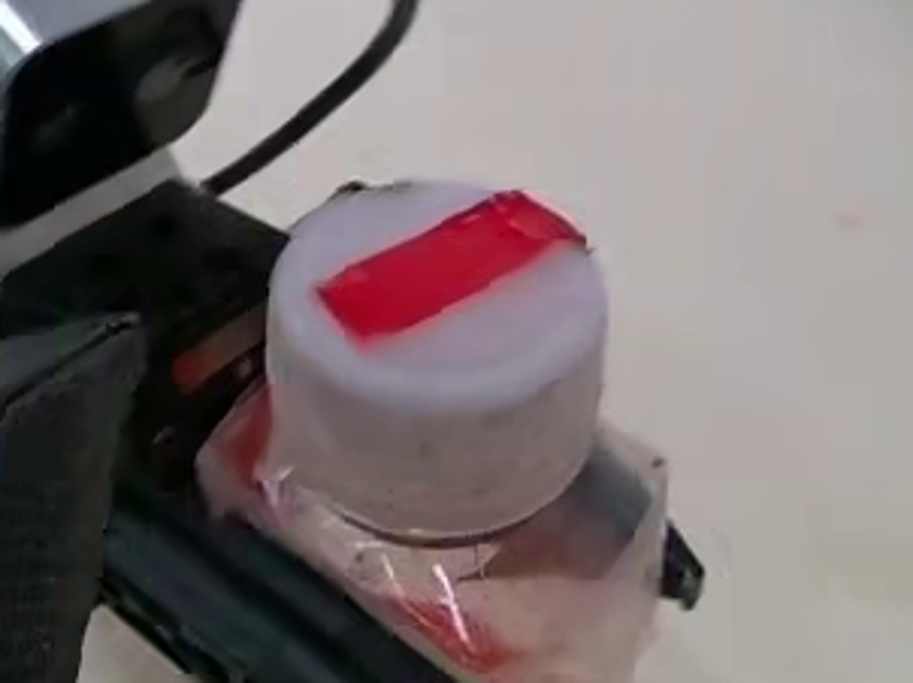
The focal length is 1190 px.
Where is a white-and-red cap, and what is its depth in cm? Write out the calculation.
Position in the image: (436, 312)
Opposite edges: (428, 533), (444, 186)
Size in pixels = sqrt((444 - 428)^2 + (533 - 186)^2) = 347 px
Real size ≈ 4.0 cm
Depth = focal length * real size / size in pixels = 1190 * 4.0 / 347 = 13.7 cm
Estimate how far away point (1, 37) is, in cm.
14.9
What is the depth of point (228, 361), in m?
0.176
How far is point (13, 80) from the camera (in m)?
0.150
